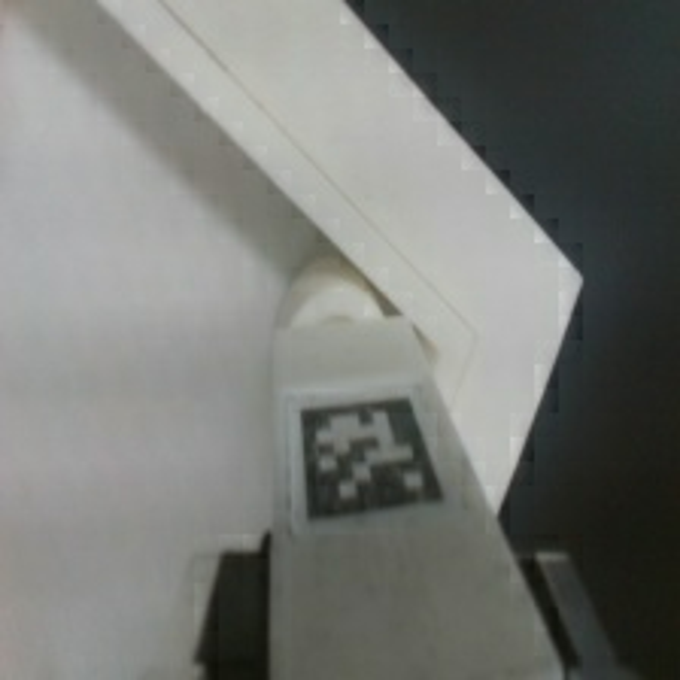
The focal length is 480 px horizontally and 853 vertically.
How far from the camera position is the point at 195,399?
0.144 m

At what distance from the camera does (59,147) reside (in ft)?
0.427

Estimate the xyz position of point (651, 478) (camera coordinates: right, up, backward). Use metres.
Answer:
(0.105, -0.028, -0.164)

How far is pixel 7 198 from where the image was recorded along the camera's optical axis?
0.428 ft

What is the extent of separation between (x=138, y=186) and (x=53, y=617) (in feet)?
0.267

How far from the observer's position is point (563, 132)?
5.68 inches

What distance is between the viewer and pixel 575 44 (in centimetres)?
14.1

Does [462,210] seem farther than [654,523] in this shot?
No

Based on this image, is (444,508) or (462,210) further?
(462,210)

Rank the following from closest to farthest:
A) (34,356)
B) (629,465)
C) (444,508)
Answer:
(444,508) < (34,356) < (629,465)

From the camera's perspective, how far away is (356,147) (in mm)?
112

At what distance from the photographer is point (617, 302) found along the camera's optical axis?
15.4 centimetres

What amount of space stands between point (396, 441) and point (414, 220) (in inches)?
1.84

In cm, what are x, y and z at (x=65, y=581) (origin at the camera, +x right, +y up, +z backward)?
(-8.6, -4.3, -14.8)

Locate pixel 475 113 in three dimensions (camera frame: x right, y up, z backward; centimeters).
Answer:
(3.8, 3.6, -14.1)

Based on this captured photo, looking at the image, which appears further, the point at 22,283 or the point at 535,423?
the point at 535,423

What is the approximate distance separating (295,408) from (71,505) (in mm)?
97

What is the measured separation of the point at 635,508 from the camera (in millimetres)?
165

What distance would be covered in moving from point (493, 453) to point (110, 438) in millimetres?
110

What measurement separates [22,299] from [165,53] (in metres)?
0.066

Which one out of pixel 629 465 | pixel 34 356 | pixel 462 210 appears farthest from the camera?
pixel 629 465

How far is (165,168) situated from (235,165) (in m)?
0.019

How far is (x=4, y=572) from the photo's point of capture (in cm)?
14.6
